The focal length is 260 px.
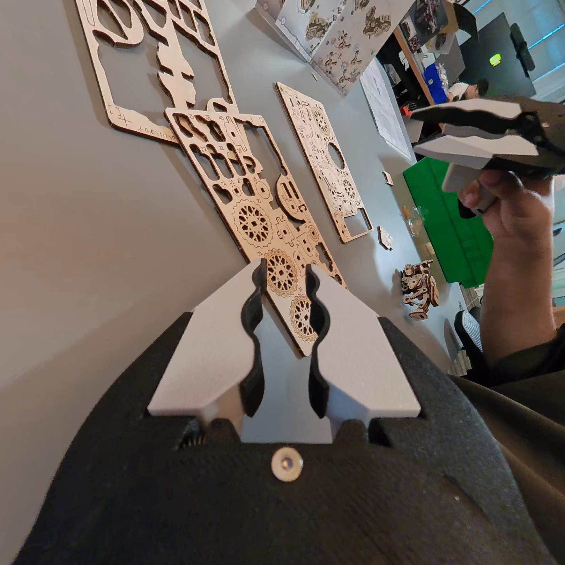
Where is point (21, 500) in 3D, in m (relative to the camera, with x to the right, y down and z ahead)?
(-0.073, 0.062, 0.073)

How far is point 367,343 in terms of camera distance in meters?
0.081

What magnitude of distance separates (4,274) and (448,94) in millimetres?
3506

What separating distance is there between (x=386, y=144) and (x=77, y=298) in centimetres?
57.1

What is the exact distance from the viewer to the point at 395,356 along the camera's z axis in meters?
0.076

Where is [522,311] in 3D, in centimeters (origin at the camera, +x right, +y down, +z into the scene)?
(33.4, 4.1, 34.4)

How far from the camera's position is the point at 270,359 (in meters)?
0.151

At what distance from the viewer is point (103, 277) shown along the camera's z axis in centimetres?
10.4

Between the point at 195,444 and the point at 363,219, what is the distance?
30.4cm

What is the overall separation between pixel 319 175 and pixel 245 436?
0.765ft

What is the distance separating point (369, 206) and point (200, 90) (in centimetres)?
23.9

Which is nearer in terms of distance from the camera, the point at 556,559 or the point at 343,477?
the point at 343,477

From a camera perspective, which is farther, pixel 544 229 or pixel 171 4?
pixel 544 229

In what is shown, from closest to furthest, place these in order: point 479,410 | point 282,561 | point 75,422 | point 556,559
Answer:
point 282,561 → point 75,422 → point 556,559 → point 479,410

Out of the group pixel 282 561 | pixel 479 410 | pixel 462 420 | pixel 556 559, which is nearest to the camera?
pixel 282 561

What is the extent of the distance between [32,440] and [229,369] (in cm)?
6.4

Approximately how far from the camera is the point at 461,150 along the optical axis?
0.748ft

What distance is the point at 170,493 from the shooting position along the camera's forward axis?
0.150 feet

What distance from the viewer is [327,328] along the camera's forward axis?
3.64 inches

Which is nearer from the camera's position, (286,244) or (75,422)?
(75,422)

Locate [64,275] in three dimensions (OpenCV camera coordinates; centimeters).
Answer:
(-7.8, -0.2, 9.6)

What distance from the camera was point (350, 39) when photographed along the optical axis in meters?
0.327

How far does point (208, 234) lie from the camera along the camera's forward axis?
145 mm
